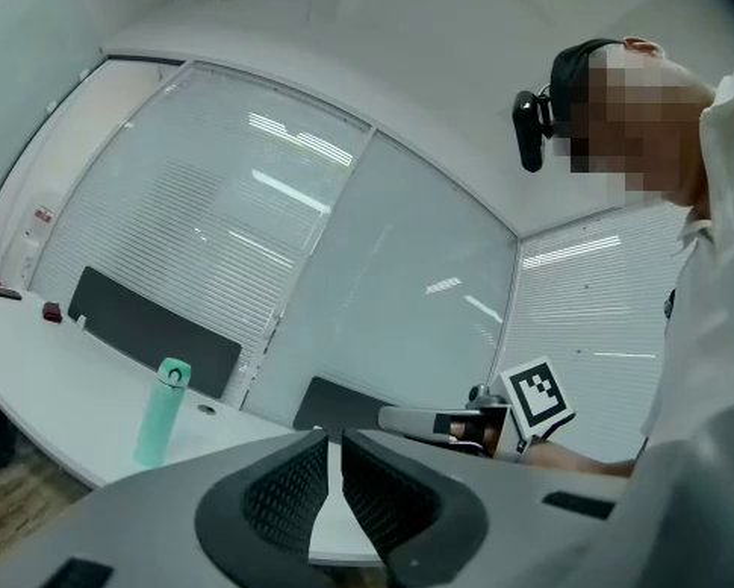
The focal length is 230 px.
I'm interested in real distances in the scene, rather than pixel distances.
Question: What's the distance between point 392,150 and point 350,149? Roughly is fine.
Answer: 27 cm

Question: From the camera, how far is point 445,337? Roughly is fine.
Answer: 121 cm

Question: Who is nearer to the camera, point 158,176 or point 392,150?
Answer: point 158,176

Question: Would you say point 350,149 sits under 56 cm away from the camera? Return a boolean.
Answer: false

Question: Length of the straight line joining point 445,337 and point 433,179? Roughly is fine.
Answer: 94 cm

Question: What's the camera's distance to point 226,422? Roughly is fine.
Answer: 61 cm

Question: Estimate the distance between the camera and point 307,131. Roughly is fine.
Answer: 109 cm

